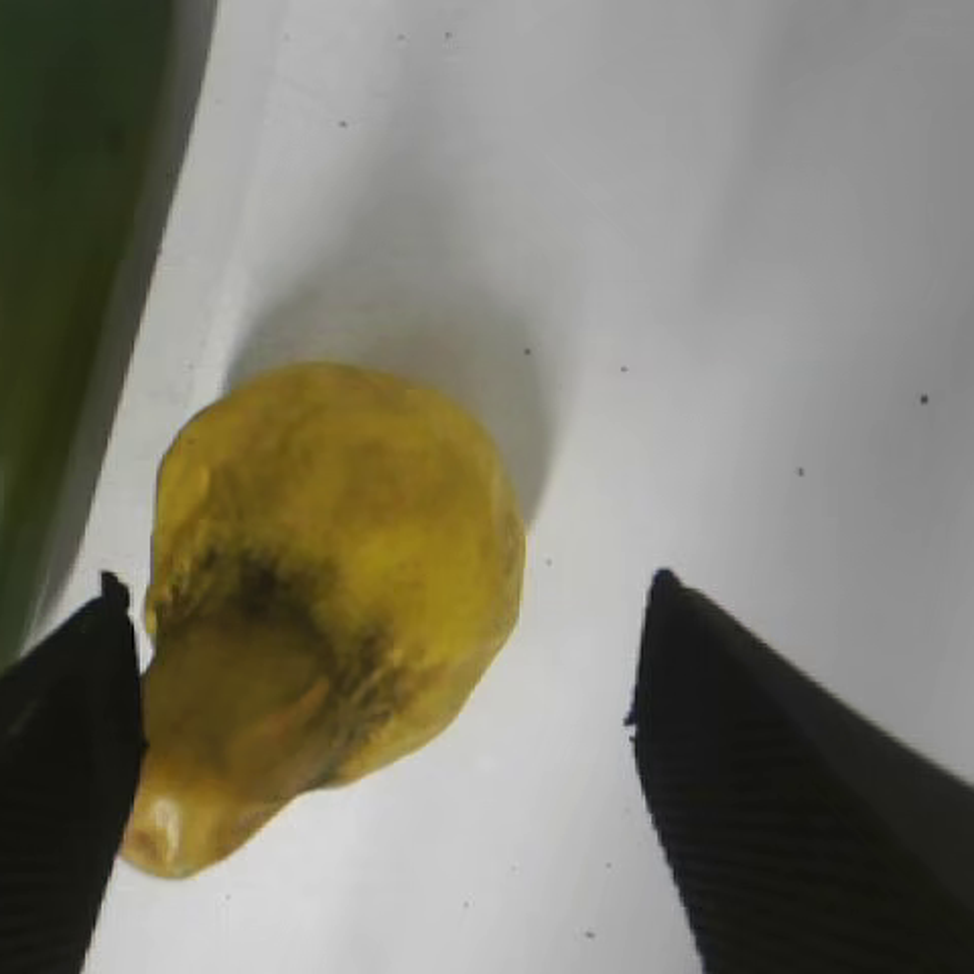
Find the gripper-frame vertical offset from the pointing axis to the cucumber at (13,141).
51 mm up
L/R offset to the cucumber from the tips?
60 mm to the left
